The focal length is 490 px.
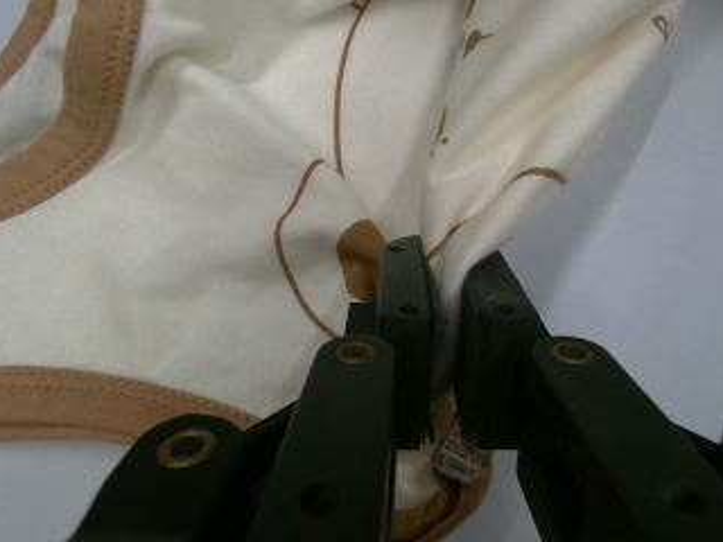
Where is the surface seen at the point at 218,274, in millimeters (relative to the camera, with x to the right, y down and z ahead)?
(-35, 1, 124)

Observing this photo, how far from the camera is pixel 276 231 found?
0.360ft

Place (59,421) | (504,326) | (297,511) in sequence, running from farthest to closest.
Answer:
(59,421)
(504,326)
(297,511)

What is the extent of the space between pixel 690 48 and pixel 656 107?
0.077 feet

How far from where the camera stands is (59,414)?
0.120m

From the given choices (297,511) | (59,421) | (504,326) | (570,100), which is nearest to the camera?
(297,511)

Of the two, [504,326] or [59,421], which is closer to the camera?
[504,326]

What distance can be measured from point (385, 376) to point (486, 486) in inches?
1.83

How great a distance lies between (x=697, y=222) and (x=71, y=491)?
0.165m

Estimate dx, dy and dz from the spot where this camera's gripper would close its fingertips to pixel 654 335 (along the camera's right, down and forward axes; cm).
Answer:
(5.2, 0.8, 0.1)

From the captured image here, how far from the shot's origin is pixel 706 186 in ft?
0.406

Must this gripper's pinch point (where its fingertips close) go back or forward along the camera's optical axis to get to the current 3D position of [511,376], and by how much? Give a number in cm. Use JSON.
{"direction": "back", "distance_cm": 3.7}

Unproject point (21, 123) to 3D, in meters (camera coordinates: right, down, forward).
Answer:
(-0.093, -0.041, 0.142)

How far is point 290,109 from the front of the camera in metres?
0.140

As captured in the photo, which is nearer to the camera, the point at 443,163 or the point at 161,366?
the point at 443,163

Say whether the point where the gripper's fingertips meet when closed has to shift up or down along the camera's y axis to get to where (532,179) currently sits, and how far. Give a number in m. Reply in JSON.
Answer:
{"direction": "up", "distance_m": 0.025}

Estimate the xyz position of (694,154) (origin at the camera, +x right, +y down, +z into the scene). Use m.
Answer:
(0.091, -0.032, 0.127)

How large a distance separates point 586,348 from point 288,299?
6.4 centimetres

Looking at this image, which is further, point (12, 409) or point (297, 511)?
point (12, 409)

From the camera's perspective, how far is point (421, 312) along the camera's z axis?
7.8 cm

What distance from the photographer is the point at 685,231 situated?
0.120 metres

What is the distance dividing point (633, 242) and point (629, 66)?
0.046 metres

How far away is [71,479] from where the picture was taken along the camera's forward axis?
4.57 inches

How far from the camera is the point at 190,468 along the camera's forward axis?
0.184 feet

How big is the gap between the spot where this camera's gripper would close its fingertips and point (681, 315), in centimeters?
6.0

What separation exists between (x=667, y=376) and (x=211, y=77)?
0.450 ft

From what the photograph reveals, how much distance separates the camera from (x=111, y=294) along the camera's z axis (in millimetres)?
130
